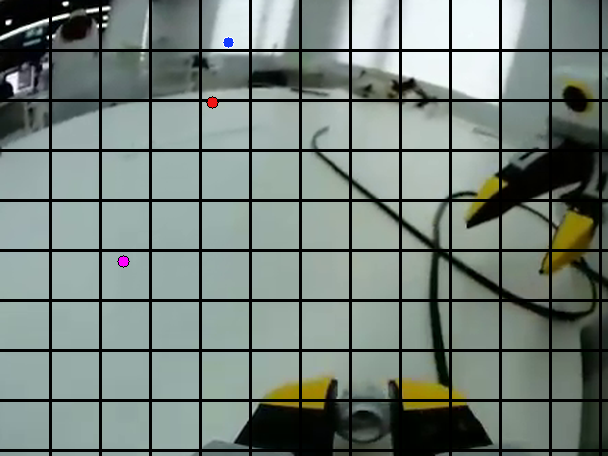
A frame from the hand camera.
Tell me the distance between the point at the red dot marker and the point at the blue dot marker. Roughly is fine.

3153 mm.

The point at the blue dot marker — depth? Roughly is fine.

3110 mm.

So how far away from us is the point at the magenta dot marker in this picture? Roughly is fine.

192 mm.

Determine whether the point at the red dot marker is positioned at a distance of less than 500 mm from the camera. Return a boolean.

False

